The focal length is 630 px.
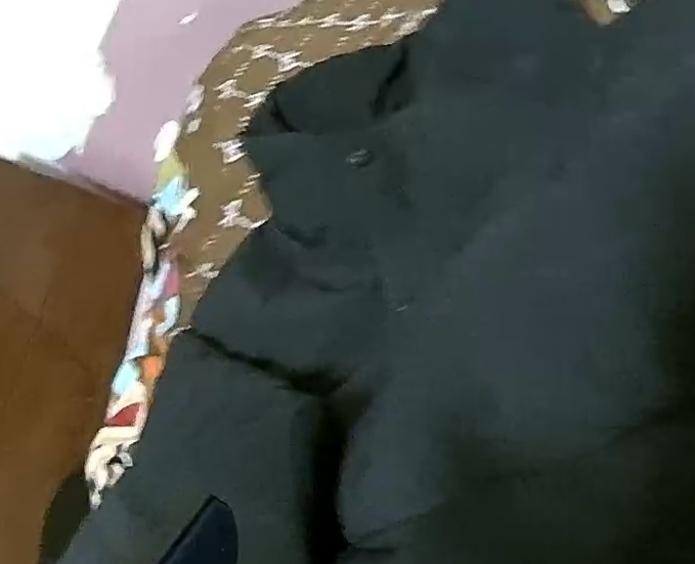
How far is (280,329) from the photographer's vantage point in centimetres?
37.0

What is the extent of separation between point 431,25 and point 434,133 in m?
0.078

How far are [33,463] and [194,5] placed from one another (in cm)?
87.7

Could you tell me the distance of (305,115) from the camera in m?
0.387

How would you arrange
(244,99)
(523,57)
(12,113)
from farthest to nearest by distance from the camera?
(12,113) → (244,99) → (523,57)

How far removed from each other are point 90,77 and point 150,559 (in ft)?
4.363

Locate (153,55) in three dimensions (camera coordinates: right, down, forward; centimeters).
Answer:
(-41.1, -44.9, 117.5)

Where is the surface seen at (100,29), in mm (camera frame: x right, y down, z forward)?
(-516, -496, 1122)

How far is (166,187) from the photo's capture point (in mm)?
1055

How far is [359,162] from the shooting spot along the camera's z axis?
358 mm

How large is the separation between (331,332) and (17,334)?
3.440ft

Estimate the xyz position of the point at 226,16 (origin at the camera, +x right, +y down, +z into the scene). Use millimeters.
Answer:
(-248, -491, 1099)

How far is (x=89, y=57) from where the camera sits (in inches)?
46.27

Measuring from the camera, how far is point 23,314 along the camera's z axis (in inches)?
46.04

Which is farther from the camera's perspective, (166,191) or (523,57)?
(166,191)

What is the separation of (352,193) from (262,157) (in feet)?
0.238

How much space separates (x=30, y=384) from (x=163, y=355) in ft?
1.515

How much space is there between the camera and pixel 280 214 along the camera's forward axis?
0.406m

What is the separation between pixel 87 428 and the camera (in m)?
1.133

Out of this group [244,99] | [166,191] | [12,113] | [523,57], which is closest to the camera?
[523,57]

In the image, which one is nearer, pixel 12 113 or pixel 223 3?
pixel 223 3

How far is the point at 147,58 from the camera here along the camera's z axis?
1.181 meters
